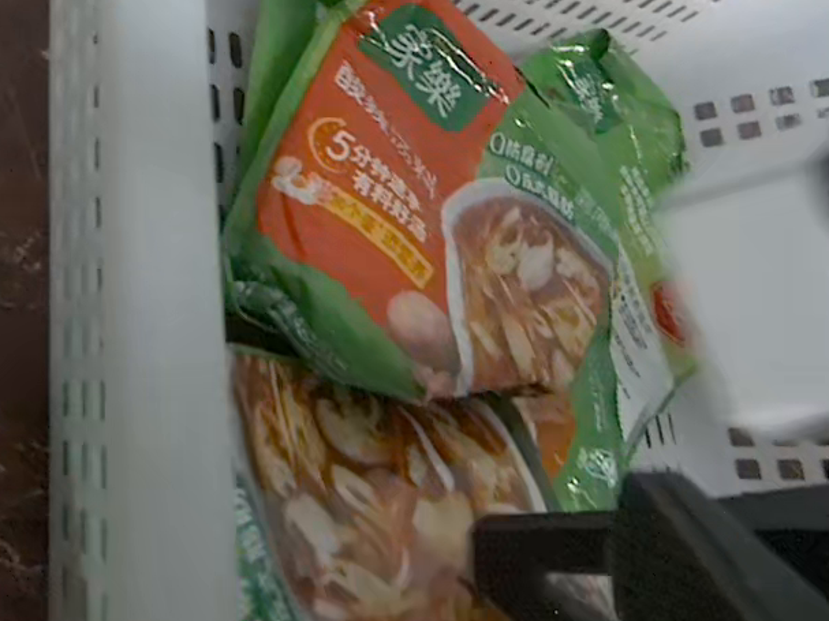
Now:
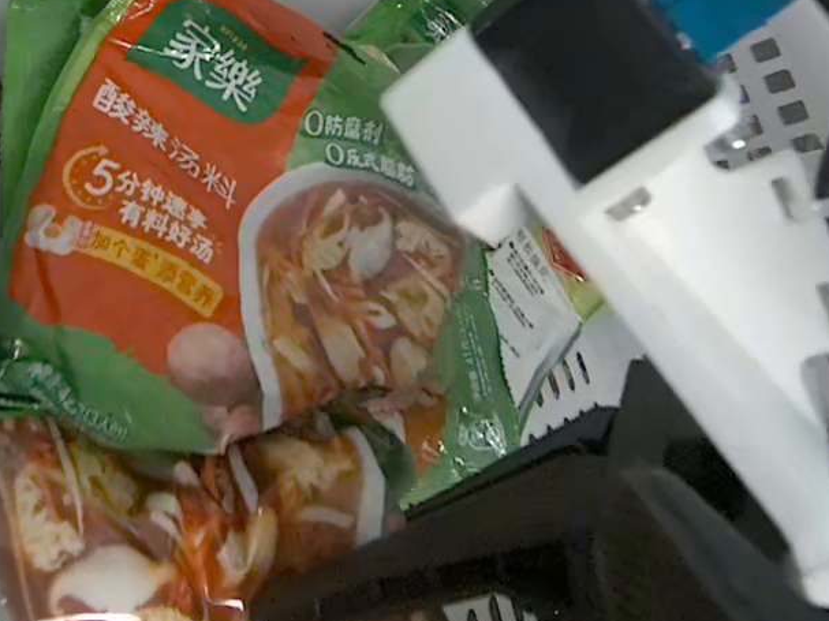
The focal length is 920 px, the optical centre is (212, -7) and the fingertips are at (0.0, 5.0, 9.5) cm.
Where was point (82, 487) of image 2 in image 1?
[290, 435]
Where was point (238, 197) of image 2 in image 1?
[438, 191]
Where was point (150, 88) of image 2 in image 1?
[376, 78]
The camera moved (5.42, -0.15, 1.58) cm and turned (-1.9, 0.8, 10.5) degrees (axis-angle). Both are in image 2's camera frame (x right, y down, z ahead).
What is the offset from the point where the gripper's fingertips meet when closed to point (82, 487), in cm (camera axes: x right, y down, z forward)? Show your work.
Same point in image 1: (290, 435)
Lens distortion: small
Without the rotation = (290, 435) rotated by (1.9, -0.8, -10.5) degrees = (351, 378)
Shift in x = 351 - 82 = 269 px
Pixels from centre = 351 - 212 = 139 px
Depth = (focal length * move right - pixels from centre * move ahead) / shift = (920 * 5.42 - 139 * 1.58) / 269 = (4986.4 - 219.62) / 269 = 4766.78 / 269 = 17.7 cm
Right of the camera ≈ -2.5 cm
Down from the camera ≈ 8.9 cm
Offset = (right, down, depth) - fingertips = (-2.5, 8.9, 17.7) - (0.0, 5.0, 9.5) = (-2.5, 3.9, 8.2) cm
Between the fingers? no
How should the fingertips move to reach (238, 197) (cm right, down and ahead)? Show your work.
Same point in image 1: (438, 191)
Lens distortion: small
Without the rotation = (438, 191) rotated by (1.9, -0.8, -10.5) degrees = (452, 116)
Shift in x = 452 - 238 = 214 px
Pixels from centre = 452 - 212 = 240 px
Depth = (focal length * move right - pixels from centre * move ahead) / shift = (920 * 5.42 - 240 * 1.58) / 214 = (4986.4 - 379.2) / 214 = 4607.2 / 214 = 21.5 cm
Right of the camera ≈ 0.6 cm
Down from the camera ≈ 4.5 cm
Offset = (right, down, depth) - fingertips = (0.6, 4.5, 21.5) - (0.0, 5.0, 9.5) = (0.6, -0.5, 12.0) cm
Between the fingers? no
